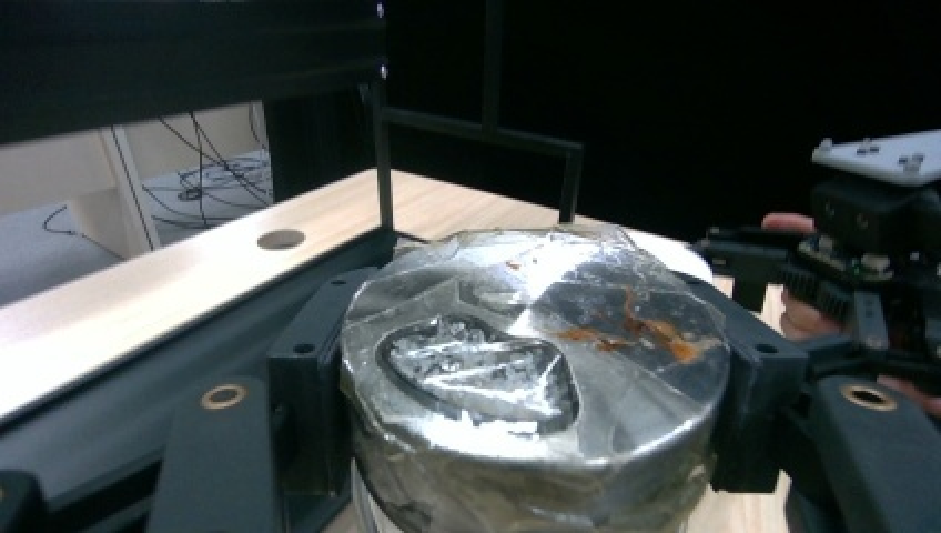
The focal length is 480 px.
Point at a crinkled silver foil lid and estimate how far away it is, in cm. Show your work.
Location: (538, 352)
Edges: (342, 379), (724, 379)
Size in pixels = 724 - 342 = 382 px
True size ≈ 5.7 cm
Distance = focal length * true size / size in pixels = 480 * 5.7 / 382 = 7.2 cm
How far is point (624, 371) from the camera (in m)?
0.07
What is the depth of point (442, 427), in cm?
6.4
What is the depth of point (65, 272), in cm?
153.2
